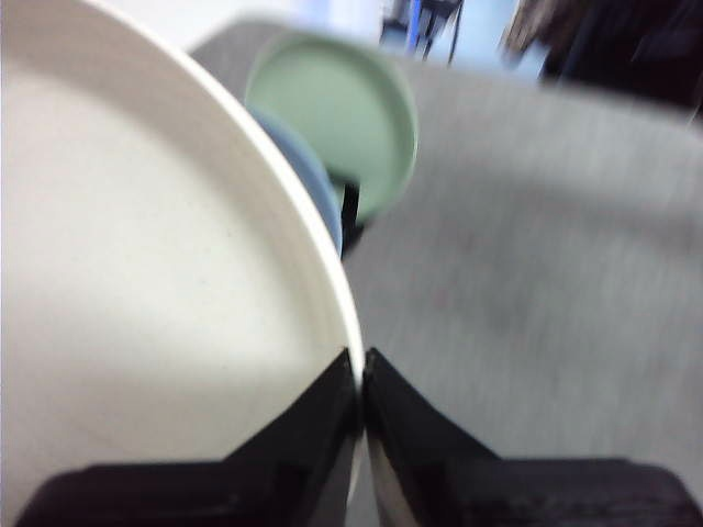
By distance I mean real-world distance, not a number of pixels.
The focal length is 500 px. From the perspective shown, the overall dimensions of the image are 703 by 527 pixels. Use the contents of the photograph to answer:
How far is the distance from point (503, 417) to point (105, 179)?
384 millimetres

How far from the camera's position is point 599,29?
1.353 meters

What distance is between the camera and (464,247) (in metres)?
0.555

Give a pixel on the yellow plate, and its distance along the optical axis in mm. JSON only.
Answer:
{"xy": [143, 284], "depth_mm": 152}

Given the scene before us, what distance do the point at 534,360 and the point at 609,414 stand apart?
7.4cm

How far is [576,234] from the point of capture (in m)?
0.569

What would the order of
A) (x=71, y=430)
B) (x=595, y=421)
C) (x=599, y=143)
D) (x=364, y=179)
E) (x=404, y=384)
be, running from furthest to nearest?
1. (x=599, y=143)
2. (x=364, y=179)
3. (x=595, y=421)
4. (x=71, y=430)
5. (x=404, y=384)

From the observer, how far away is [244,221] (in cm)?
14.1

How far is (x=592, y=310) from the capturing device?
19.86 inches

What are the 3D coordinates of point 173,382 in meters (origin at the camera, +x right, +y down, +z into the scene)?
(-0.058, 0.037, 0.156)

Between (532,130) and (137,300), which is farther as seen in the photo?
(532,130)

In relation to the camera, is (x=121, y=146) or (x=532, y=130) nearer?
(x=121, y=146)

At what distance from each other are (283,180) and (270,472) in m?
0.078

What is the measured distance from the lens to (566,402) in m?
0.443

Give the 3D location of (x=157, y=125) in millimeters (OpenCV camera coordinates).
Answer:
(-56, -38, 138)

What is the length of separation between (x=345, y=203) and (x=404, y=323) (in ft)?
0.458

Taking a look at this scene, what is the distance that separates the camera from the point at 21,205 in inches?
6.07

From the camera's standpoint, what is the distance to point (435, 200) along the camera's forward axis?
1.976ft
